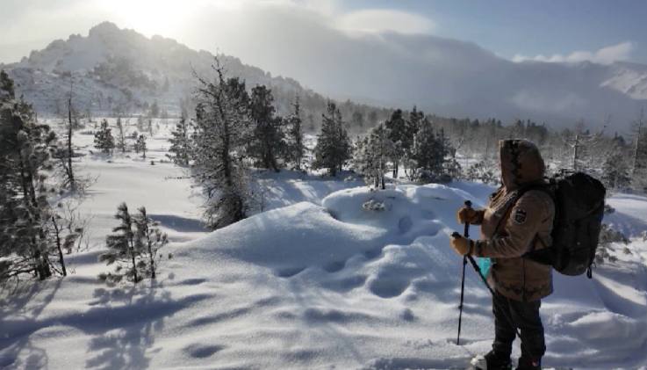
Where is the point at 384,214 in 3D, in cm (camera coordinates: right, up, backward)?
(183, -88, -1075)

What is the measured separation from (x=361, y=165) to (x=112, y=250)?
76.6 ft

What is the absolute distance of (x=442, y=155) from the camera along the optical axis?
4194 centimetres

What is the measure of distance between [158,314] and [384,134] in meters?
27.7

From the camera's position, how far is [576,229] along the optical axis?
3.11 meters

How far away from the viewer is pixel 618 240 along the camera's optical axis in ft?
53.0

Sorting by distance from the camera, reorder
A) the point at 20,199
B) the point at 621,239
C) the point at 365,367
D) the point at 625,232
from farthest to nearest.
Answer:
the point at 625,232, the point at 621,239, the point at 20,199, the point at 365,367

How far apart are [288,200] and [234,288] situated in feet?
69.3

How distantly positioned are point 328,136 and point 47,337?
38173 millimetres

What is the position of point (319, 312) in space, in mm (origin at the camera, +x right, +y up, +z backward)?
(-55, -1989, -5555)

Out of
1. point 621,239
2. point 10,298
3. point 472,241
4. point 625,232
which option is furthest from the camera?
point 625,232

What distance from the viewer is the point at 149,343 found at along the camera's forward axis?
4.95 meters

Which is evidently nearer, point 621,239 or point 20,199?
point 20,199

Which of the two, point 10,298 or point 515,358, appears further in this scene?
point 10,298

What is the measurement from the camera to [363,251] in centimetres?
810

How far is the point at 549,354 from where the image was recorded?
16.0ft

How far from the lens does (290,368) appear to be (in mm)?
4320

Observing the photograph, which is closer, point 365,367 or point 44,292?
point 365,367

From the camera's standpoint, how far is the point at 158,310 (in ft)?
18.8

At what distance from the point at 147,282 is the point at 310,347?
3694 mm

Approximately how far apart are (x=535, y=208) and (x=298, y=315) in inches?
148

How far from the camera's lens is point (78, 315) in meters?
5.54

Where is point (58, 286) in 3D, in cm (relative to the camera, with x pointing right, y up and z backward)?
(-487, -187, -653)
